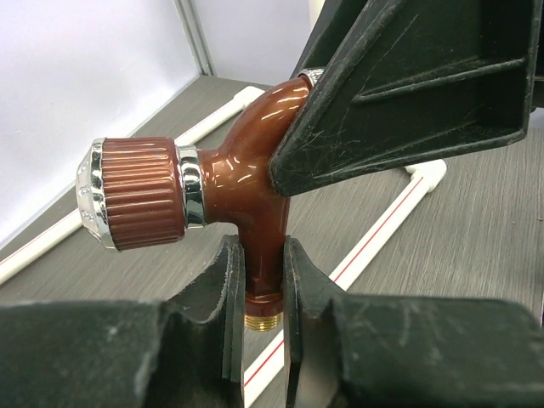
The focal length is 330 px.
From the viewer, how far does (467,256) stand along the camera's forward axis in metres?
0.389

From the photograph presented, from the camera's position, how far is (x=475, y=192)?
44.6 centimetres

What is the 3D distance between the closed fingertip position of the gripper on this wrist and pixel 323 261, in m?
0.279

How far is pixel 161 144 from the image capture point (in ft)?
0.356

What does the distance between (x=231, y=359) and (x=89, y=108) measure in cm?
67.8

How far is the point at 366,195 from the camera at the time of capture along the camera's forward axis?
1.552 ft

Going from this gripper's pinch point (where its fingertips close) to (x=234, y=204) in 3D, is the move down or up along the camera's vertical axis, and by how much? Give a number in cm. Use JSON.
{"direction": "up", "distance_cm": 1.9}

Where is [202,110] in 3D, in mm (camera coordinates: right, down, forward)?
(-145, -196, 688)

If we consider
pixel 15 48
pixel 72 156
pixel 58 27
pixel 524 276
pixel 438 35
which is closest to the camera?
pixel 438 35

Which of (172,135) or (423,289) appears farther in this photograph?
(172,135)

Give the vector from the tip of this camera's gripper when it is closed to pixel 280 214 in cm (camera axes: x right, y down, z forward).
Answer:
(0.6, -1.5, -2.6)

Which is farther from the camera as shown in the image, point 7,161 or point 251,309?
point 7,161

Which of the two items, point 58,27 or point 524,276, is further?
point 58,27

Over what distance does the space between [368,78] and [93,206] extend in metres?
0.090

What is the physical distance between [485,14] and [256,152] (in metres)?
0.080

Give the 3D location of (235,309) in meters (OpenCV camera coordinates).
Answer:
(-0.009, 0.025, 0.081)

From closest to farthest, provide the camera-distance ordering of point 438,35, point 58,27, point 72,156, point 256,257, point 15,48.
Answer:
point 438,35 → point 256,257 → point 15,48 → point 58,27 → point 72,156

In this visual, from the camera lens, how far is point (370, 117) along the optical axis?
0.345 ft

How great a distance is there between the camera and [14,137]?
0.525 m

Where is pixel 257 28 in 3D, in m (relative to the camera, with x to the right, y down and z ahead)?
(-0.031, -0.370, 0.692)

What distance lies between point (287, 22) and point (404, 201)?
0.442m

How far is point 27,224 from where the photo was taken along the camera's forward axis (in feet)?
1.812

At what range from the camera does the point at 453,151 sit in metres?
0.107

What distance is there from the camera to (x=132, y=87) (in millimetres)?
683

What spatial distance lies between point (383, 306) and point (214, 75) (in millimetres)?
892

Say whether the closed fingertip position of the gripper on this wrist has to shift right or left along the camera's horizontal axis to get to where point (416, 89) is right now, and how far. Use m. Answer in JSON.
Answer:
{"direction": "right", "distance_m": 0.047}

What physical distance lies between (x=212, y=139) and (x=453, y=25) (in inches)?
21.60
